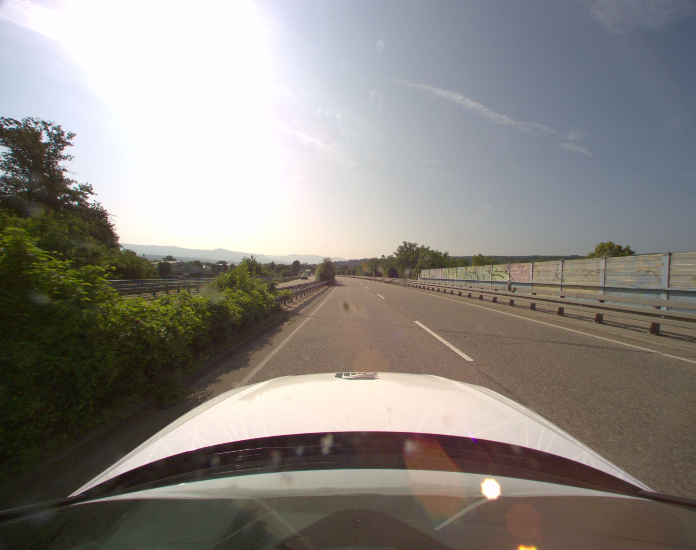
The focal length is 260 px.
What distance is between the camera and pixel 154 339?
3326 mm

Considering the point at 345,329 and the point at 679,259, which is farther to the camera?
the point at 679,259

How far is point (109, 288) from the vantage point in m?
2.81

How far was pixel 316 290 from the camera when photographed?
23.5 m

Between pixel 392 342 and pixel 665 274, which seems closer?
pixel 392 342

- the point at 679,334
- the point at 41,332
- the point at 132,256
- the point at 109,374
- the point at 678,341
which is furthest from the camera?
the point at 132,256

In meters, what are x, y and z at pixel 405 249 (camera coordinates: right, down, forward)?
(9.49, -4.30, 47.01)

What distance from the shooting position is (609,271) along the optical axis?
9983 millimetres

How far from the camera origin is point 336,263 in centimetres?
3806

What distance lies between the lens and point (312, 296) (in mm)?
17308

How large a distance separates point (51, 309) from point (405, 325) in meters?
6.87

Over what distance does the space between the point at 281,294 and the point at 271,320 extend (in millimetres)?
2838

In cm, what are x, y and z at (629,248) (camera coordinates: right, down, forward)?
(5284, -463, 4977)

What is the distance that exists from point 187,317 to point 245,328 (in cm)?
327

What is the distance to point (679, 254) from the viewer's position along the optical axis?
789 cm

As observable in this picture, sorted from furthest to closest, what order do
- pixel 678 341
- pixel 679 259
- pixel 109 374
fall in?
pixel 679 259
pixel 678 341
pixel 109 374

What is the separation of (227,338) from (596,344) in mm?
7799

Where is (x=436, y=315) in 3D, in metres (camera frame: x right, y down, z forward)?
(2.98, 1.48, 9.26)

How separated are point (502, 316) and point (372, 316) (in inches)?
176

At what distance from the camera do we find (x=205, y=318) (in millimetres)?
4693

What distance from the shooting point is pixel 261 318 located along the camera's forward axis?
7.27 metres

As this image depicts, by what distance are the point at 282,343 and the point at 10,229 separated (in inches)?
168

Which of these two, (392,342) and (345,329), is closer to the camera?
(392,342)
